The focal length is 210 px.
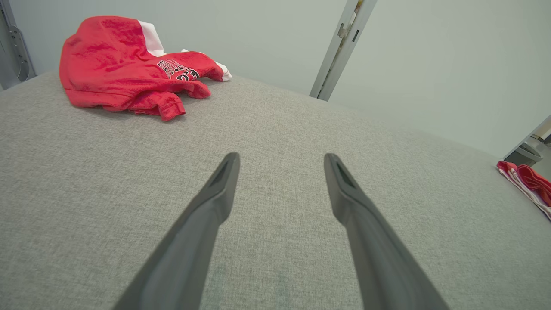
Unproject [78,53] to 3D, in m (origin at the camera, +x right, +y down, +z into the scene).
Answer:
(-0.254, -0.123, 0.257)

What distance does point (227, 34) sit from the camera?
63.2 centimetres

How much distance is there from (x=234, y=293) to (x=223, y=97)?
26.3 centimetres

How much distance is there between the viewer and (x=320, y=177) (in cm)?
24.7

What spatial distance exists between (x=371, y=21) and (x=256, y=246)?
2.336 feet

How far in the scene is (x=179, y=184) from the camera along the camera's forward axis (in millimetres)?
191

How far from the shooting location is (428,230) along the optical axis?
0.766 feet

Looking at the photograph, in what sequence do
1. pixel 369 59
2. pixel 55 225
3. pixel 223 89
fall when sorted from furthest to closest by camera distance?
pixel 369 59 → pixel 223 89 → pixel 55 225

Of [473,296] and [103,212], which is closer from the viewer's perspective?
[103,212]

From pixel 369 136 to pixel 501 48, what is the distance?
736 mm

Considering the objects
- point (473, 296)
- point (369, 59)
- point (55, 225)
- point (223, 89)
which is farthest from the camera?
point (369, 59)

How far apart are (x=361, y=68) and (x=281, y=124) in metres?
0.536

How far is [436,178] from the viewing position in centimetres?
31.9

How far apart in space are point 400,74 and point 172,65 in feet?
2.389

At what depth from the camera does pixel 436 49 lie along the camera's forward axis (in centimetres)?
66.4

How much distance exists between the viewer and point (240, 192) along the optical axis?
0.665ft

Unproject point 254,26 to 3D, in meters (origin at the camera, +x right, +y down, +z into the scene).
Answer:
(-0.062, -0.364, 0.620)

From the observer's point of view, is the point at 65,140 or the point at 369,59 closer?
the point at 65,140

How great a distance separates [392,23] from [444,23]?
164 millimetres

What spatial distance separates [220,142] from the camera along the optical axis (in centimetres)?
24.5

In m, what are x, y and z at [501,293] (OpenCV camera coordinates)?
(0.238, 0.153, 0.201)

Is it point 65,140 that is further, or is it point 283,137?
point 283,137

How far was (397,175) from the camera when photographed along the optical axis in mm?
294
